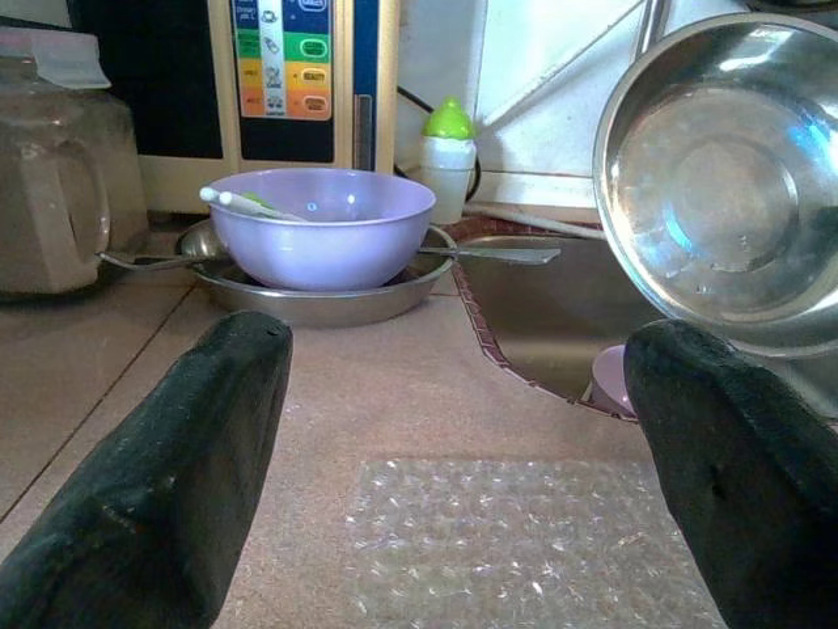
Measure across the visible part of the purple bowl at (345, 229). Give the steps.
Real span ~ 12.5 cm
Edge pixels: (212, 229), (427, 229)
Span in the image = 427 - 212 = 215 px
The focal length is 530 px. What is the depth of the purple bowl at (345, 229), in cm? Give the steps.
Distance from the camera = focal length * real span / span in the image = 530 * 12.5 / 215 = 30.8 cm
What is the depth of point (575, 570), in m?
0.173
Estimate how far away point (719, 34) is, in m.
0.258
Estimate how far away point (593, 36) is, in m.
0.517
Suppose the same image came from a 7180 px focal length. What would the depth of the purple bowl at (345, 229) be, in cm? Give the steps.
Distance from the camera = focal length * real span / span in the image = 7180 * 12.5 / 215 = 417.4 cm
